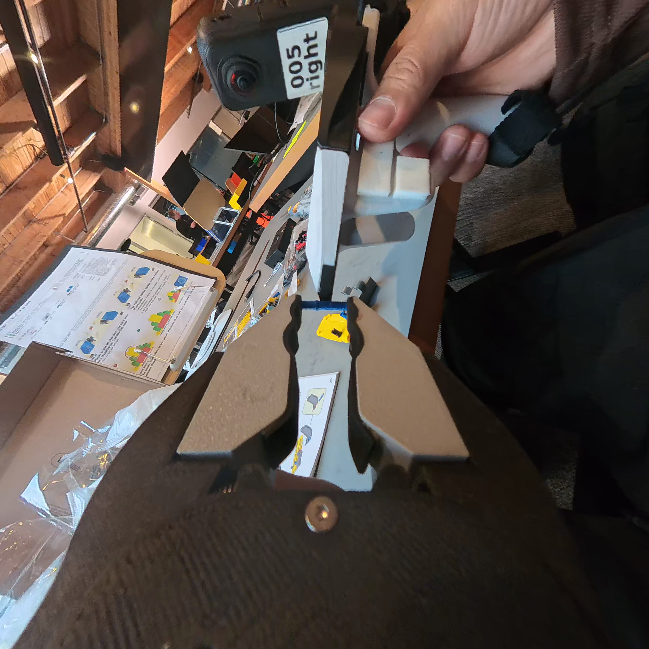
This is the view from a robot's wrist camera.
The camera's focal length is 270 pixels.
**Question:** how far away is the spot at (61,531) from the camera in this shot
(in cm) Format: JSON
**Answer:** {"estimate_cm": 30.7}

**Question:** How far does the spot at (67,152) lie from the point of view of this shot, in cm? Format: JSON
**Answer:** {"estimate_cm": 449.1}

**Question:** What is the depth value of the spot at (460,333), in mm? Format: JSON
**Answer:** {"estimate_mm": 312}

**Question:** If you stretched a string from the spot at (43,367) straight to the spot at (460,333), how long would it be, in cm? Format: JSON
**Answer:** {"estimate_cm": 69.8}

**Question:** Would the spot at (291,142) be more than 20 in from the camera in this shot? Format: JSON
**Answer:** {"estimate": true}

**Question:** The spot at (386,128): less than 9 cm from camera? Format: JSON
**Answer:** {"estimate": false}

